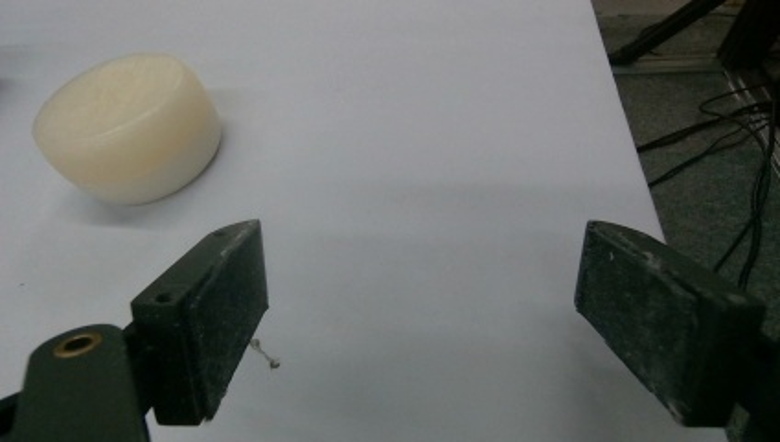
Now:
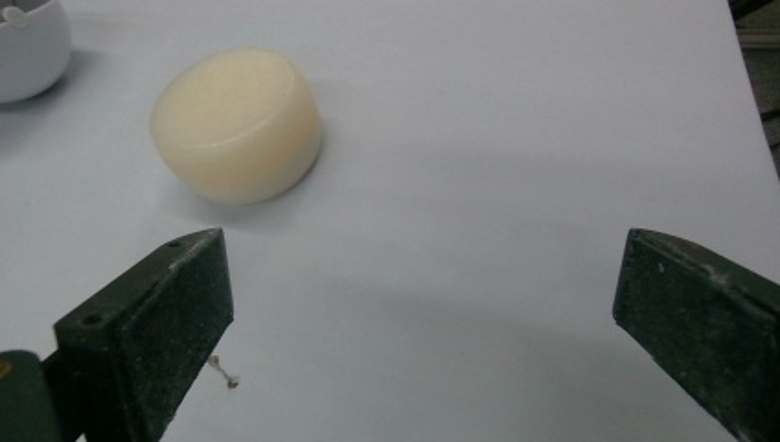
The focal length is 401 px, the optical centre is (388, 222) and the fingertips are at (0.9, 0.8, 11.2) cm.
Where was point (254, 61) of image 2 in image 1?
[143, 63]
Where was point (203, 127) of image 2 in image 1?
[85, 124]
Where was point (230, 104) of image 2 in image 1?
[115, 101]
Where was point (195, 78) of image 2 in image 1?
[83, 82]
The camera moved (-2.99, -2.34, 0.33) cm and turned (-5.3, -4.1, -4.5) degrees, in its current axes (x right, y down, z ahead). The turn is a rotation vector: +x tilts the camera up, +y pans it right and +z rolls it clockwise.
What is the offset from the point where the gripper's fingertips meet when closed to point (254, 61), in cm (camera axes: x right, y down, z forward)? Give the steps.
Match in image 1: (143, 63)
Lens distortion: small
Without the rotation = (143, 63) rotated by (5.3, 4.1, 4.5) degrees = (186, 8)
Disparity in x = 186 - 254 = -68 px
Pixels from centre = 186 - 388 = -202 px
Depth = (focal length * move right - pixels from centre * move ahead) / disparity = (401 * (-2.99) - (-202) * 0.33) / (-68) = (-1198.99 - (-66.66)) / (-68) = -1132.33 / (-68) = 16.7 cm
Right of the camera = (x - centre x) * depth / focal length = (254 - 388) * 16.7 / 401 = -5.6 cm
Down from the camera = (y - centre y) * depth / focal length = (61 - 222) * 16.7 / 401 = -6.7 cm
Offset = (right, down, depth) - fingertips = (-5.6, -6.7, 16.7) - (0.9, 0.8, 11.2) = (-6.5, -7.5, 5.5) cm
Is that point where the fingertips would close? no
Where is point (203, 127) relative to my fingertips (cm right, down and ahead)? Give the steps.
Match in image 1: (85, 124)
Lens distortion: small
Without the rotation = (85, 124) rotated by (5.3, 4.1, 4.5) degrees = (130, 67)
Disparity in x = 130 - 203 = -73 px
Pixels from centre = 130 - 388 = -258 px
Depth = (focal length * move right - pixels from centre * move ahead) / disparity = (401 * (-2.99) - (-258) * 0.33) / (-73) = (-1198.99 - (-85.14)) / (-73) = -1113.85 / (-73) = 15.3 cm
Right of the camera = (x - centre x) * depth / focal length = (203 - 388) * 15.3 / 401 = -7.1 cm
Down from the camera = (y - centre y) * depth / focal length = (127 - 222) * 15.3 / 401 = -3.6 cm
Offset = (right, down, depth) - fingertips = (-7.1, -3.6, 15.3) - (0.9, 0.8, 11.2) = (-8.0, -4.4, 4.1) cm
Is that point where the fingertips would close? no
